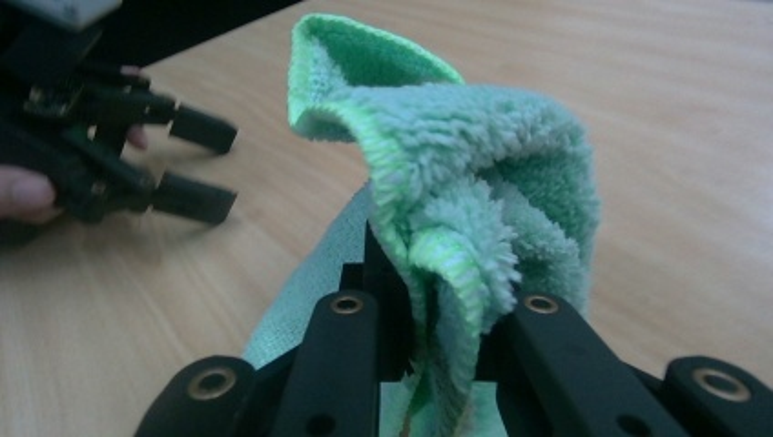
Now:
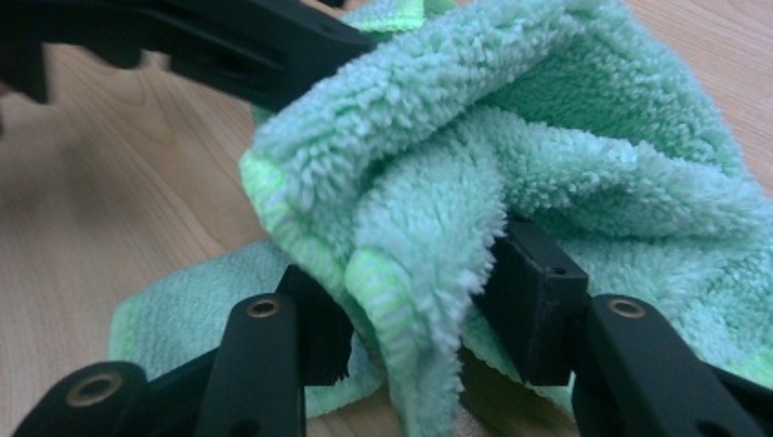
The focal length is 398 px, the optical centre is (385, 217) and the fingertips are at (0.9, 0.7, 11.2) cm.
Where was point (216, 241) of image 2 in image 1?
[185, 345]
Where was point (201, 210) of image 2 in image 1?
[175, 317]
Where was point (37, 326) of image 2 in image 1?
[39, 414]
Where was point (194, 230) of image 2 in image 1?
[168, 335]
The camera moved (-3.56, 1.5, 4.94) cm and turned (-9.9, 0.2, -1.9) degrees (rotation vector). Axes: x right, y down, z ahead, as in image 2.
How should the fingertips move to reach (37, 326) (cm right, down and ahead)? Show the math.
Match in image 1: (39, 414)
Lens distortion: small
Corrected for the turn = (39, 414) rotated by (9.9, -0.2, 1.9) degrees = (54, 324)
Parallax in x = 54 - 37 = 17 px
Pixels from centre = 54 - 385 = -331 px
Depth = (focal length * move right - pixels from centre * move ahead) / parallax = (398 * (-3.56) - (-331) * 4.94) / 17 = (-1416.88 - (-1635.14)) / 17 = 218.26 / 17 = 12.8 cm
Right of the camera = (x - centre x) * depth / focal length = (37 - 385) * 12.8 / 398 = -11.2 cm
Down from the camera = (y - centre y) * depth / focal length = (326 - 217) * 12.8 / 398 = 3.5 cm
From the fingertips = (right, down, depth) - fingertips = (-11.2, 3.5, 12.8) - (0.9, 0.7, 11.2) = (-12.1, 2.8, 1.6) cm
Is that point where the fingertips would close? no
